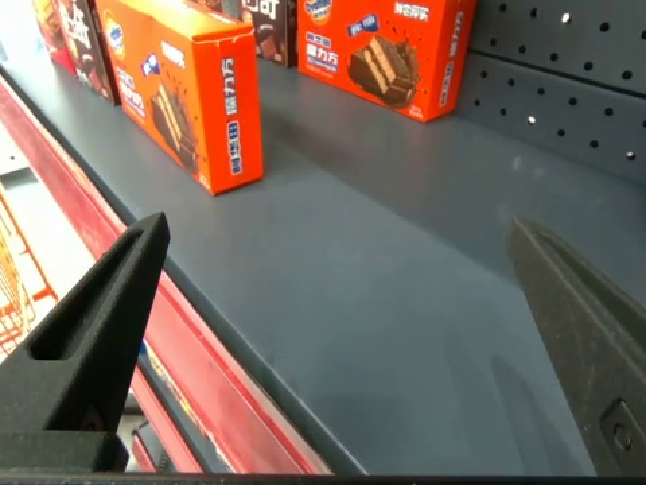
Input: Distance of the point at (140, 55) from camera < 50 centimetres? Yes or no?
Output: yes
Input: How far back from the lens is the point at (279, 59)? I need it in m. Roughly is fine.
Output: The distance between the lens and the point at (279, 59) is 0.50 metres.
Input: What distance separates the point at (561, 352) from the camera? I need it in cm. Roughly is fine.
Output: The depth of the point at (561, 352) is 10 centimetres.
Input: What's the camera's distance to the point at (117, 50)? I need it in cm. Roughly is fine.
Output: From where the picture was taken, the point at (117, 50) is about 34 centimetres away.
